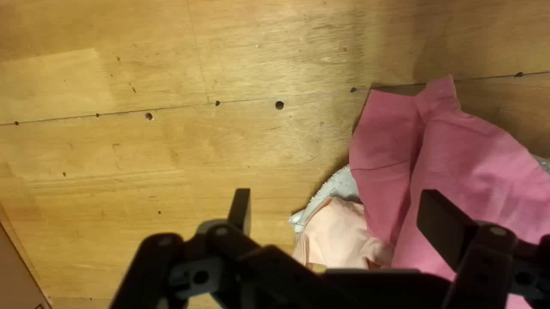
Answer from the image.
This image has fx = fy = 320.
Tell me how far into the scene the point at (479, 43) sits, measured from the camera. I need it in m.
The camera is 0.279 meters from the point at (479, 43).
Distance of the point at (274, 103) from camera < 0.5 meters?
yes
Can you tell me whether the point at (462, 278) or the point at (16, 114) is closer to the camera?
That's the point at (462, 278).
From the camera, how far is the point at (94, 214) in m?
0.451 meters, roughly.
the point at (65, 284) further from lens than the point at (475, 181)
yes
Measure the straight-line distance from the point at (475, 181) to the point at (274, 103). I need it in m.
roughly 0.199 meters
